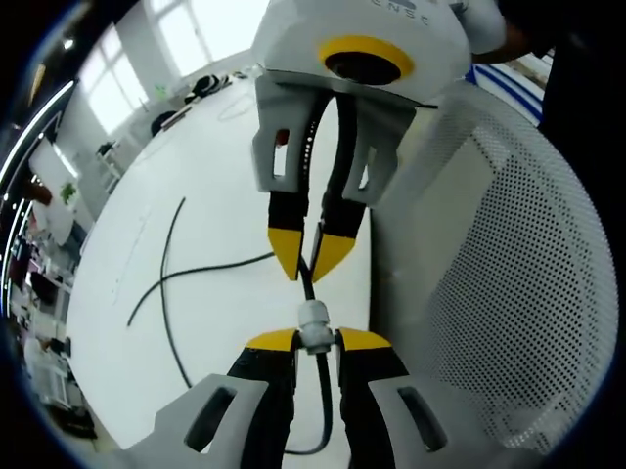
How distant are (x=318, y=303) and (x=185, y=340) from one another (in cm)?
28.7

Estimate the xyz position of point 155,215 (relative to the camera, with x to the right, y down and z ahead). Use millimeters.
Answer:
(-434, -55, 431)

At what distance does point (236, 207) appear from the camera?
376mm

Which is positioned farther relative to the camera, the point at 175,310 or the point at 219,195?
the point at 219,195

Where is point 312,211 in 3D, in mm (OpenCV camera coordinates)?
(-6, -40, 336)

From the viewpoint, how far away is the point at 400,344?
21.5 cm

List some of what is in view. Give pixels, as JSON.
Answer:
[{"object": "small white plastic cable gland", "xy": [315, 327]}]

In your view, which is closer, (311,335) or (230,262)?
(311,335)

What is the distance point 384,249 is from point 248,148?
41.8 cm

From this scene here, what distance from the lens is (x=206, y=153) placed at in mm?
525

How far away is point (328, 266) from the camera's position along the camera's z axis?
134 millimetres

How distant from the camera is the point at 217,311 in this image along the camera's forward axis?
0.899ft

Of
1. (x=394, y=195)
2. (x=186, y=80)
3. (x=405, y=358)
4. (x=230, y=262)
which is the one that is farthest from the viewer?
(x=186, y=80)

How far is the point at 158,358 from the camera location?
239 millimetres

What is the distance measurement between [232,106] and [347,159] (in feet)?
2.919

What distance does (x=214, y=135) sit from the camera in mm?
585

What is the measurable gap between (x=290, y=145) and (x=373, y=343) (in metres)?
0.105

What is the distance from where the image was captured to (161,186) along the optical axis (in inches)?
19.69
